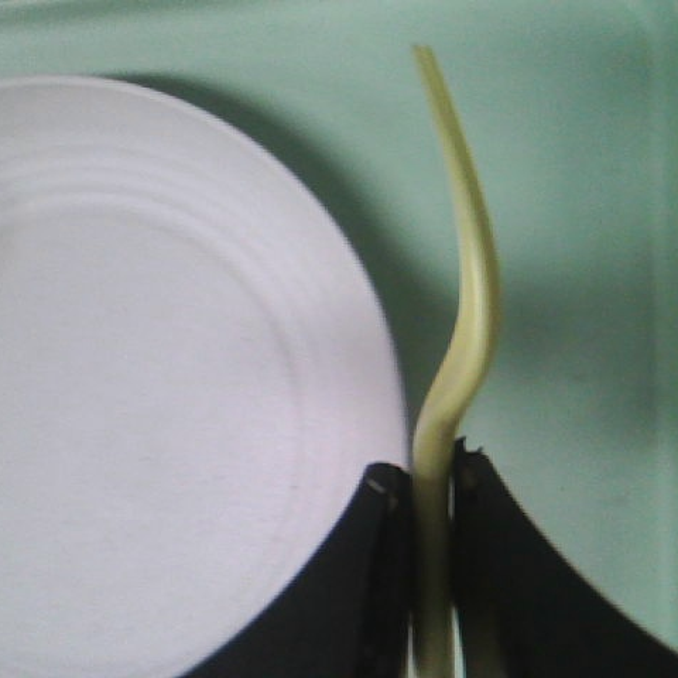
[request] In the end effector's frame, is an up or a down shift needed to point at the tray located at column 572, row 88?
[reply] up
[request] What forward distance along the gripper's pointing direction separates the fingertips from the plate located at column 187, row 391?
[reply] 4.1 in
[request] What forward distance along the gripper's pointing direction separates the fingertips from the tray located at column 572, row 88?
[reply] 5.0 in
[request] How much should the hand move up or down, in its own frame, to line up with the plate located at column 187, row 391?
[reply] 1.1 in down
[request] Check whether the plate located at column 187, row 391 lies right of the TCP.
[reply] no
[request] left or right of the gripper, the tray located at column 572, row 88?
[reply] right
